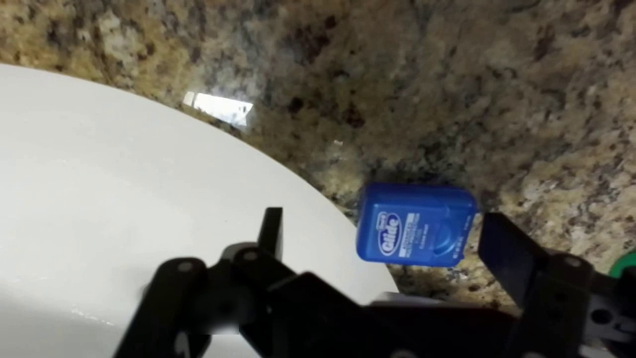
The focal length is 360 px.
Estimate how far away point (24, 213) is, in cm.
19.6
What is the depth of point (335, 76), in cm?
15.1
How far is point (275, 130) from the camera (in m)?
0.163
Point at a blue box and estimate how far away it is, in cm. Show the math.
Pixel: (416, 217)
Opposite edges: (359, 221), (470, 228)
Apparent size = √((470 − 359)² + (228 − 221)²) = 111 px
Actual size ≈ 5.1 cm
Distance from the camera = focal length × actual size / apparent size = 360 × 5.1 / 111 = 16.5 cm
